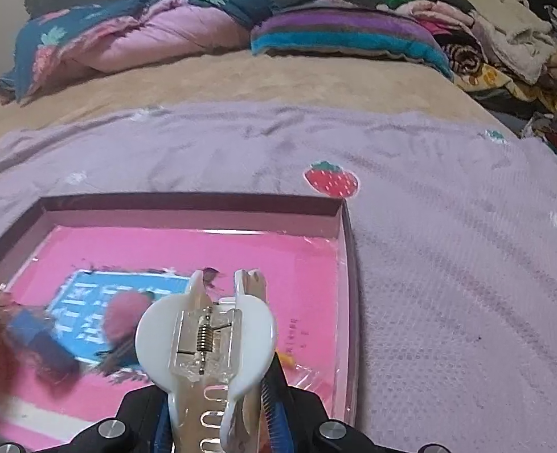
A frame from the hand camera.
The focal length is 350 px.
Input: Locate a lilac strawberry blanket and estimate the distance from the camera (cm).
Output: <481, 272>, 24.6 centimetres
Input: Tell me the distance from the viewpoint to the point at <240, 349>. [cm]
Output: 9.2 centimetres
